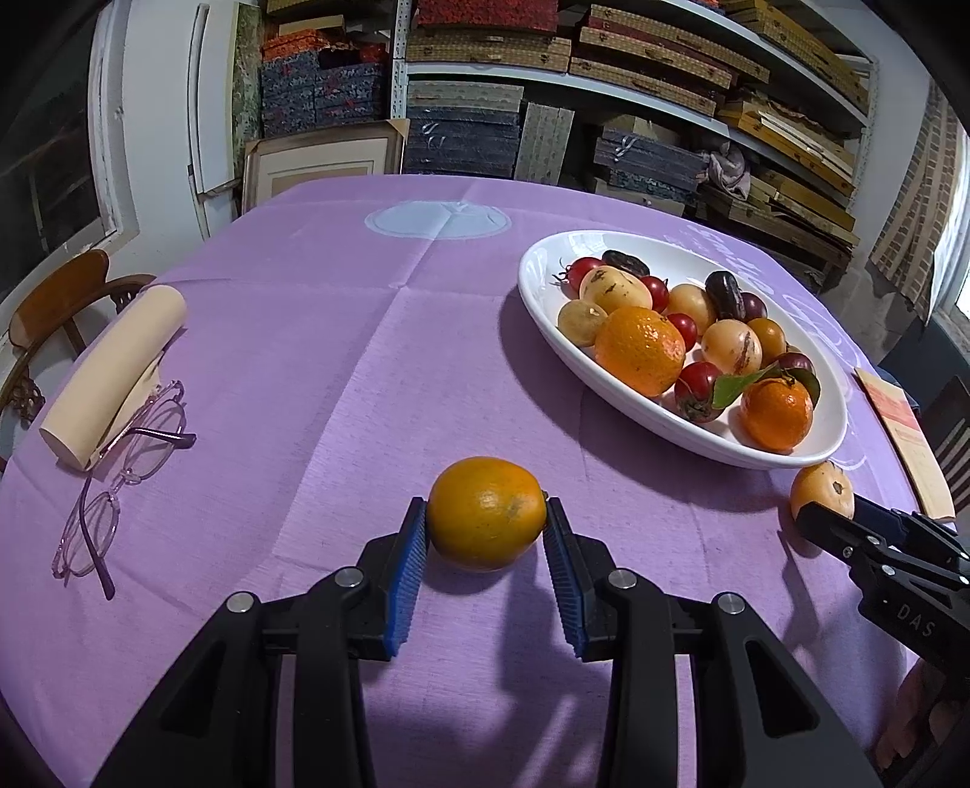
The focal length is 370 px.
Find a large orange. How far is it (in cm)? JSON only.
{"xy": [486, 504], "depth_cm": 10.4}
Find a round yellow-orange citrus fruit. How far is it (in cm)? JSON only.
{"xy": [776, 406], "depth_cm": 15.1}
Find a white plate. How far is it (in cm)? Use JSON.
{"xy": [715, 441], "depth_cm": 13.4}
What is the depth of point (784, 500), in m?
0.159
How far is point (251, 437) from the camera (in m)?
0.158
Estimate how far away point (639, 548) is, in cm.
13.9
